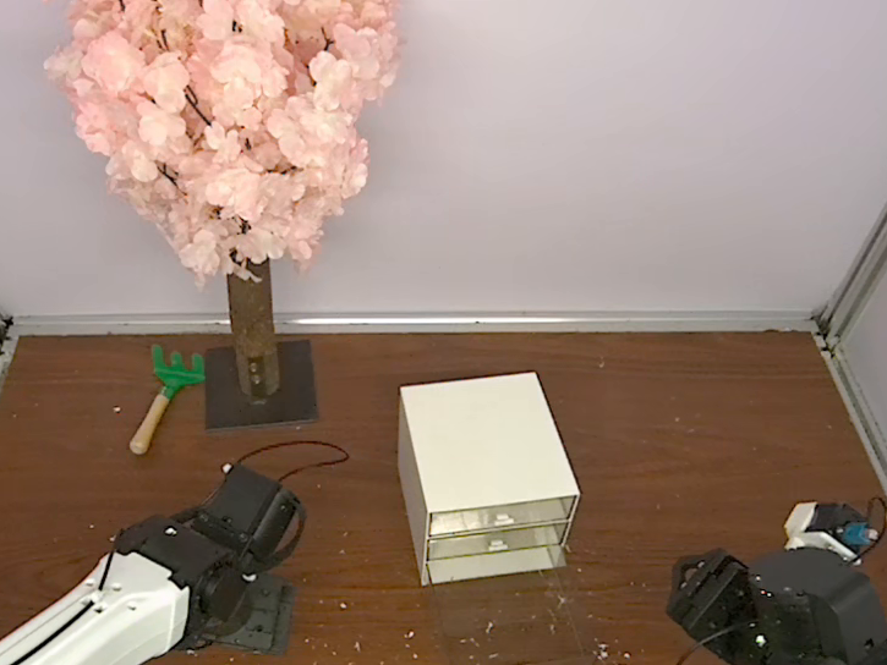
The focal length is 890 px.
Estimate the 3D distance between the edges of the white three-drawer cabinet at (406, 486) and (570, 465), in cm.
17.0
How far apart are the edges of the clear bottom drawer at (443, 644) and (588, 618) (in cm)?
16.0
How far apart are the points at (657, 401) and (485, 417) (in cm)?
32.5
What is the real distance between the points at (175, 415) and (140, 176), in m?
0.40
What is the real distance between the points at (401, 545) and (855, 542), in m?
0.48
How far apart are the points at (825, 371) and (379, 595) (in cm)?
69.4
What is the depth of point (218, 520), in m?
0.69
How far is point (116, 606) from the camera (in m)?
0.56
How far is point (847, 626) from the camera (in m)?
0.52
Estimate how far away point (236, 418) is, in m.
1.13
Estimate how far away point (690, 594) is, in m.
0.67
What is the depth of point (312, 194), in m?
0.79
